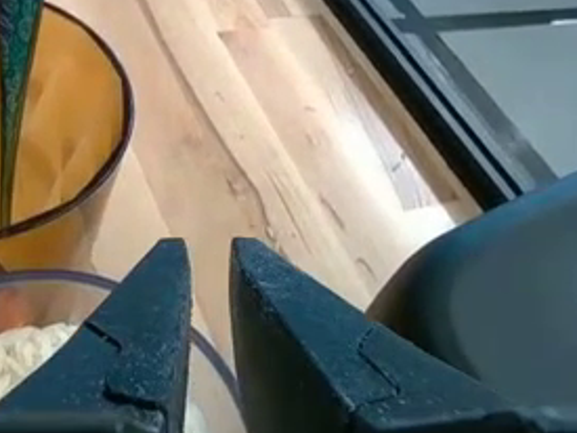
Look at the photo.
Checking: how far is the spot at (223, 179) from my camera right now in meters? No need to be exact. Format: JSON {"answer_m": 0.38}
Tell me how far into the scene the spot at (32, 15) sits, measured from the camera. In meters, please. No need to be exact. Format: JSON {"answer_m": 0.18}
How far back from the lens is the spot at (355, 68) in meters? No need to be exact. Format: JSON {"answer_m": 0.47}
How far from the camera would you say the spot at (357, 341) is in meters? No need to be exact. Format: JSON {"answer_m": 0.08}
